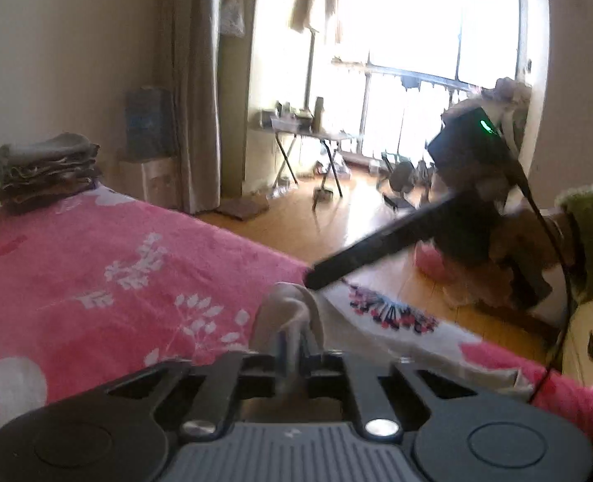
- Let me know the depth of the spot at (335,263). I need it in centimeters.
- 20.2 cm
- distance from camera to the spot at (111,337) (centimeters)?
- 26.7 cm
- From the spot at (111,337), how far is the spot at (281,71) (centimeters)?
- 198.3 cm
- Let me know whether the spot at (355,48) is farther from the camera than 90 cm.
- yes
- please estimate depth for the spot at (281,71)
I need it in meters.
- 1.829 m
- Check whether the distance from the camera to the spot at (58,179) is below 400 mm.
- no
